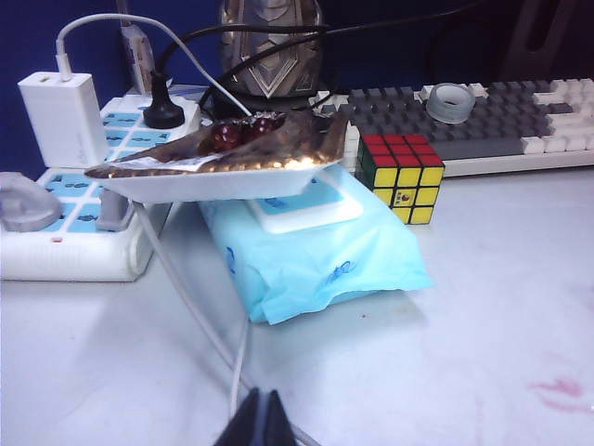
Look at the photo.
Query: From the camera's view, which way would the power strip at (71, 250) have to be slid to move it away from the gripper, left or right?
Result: left
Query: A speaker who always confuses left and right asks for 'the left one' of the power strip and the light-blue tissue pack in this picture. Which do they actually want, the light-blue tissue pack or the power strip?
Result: the light-blue tissue pack
